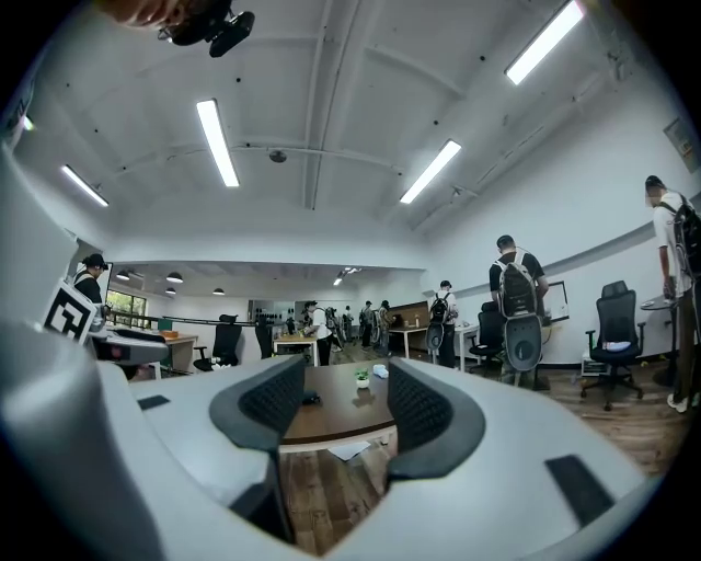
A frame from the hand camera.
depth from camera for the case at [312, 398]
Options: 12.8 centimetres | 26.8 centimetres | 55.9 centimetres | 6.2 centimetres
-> 55.9 centimetres
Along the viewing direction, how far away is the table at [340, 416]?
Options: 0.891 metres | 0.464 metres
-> 0.464 metres
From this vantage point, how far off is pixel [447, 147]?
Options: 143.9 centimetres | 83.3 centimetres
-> 143.9 centimetres
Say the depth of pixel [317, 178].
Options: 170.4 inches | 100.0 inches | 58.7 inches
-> 100.0 inches
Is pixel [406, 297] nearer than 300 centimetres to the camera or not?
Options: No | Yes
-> No
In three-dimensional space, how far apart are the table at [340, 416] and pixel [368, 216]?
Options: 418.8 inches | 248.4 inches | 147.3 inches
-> 147.3 inches
